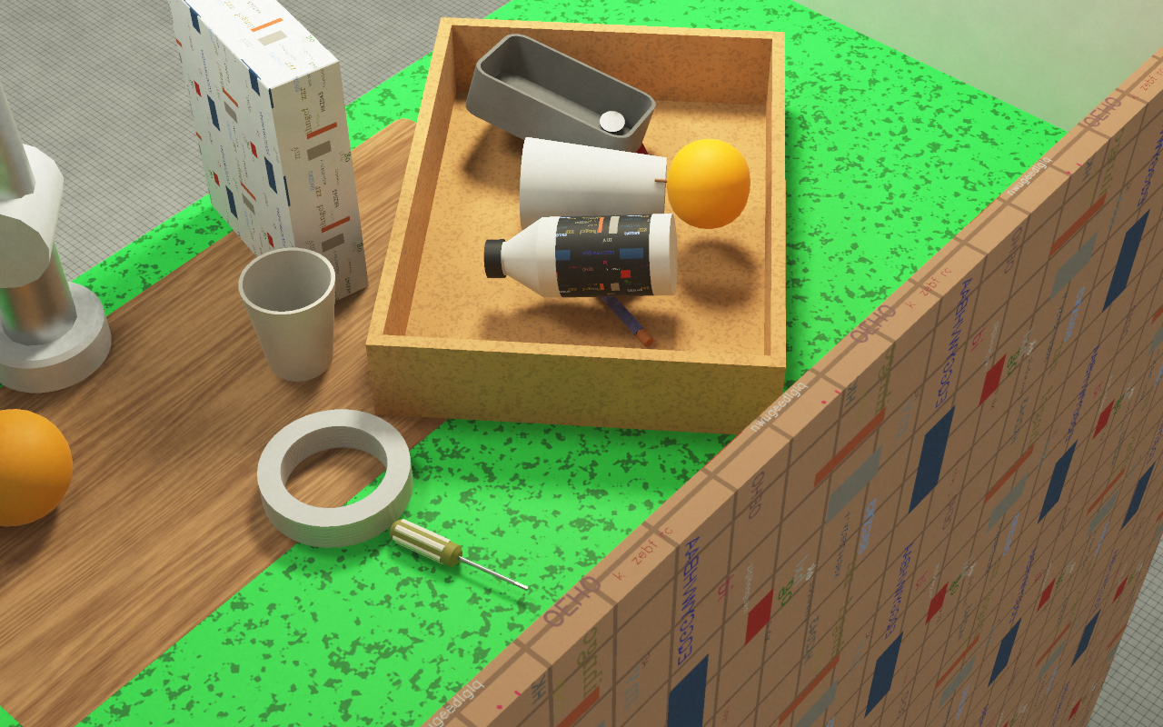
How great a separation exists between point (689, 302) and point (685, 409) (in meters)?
0.136

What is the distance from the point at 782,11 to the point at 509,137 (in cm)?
31.9

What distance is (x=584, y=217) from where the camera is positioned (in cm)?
130.4

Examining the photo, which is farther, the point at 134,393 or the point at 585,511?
the point at 134,393

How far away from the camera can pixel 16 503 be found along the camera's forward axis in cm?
116.7

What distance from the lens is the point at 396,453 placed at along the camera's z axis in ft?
4.014

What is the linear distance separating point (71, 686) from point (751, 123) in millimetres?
753

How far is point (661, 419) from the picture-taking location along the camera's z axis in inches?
49.60

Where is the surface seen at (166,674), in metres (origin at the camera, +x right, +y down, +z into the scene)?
(-0.272, 0.204, 1.125)

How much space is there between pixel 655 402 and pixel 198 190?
167.4 centimetres

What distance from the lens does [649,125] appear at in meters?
1.510

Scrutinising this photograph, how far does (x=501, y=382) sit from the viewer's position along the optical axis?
1.244 meters

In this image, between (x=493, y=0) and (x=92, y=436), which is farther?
(x=493, y=0)

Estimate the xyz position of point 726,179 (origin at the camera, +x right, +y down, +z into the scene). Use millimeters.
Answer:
(112, -142, 1324)

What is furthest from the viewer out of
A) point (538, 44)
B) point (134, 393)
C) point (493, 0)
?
point (493, 0)

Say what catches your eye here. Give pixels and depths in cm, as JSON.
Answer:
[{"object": "bottle", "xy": [591, 256], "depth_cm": 128.3}, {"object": "cup", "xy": [294, 332], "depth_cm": 125.5}]

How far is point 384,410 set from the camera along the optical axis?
1.277m

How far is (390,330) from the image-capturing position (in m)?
1.264
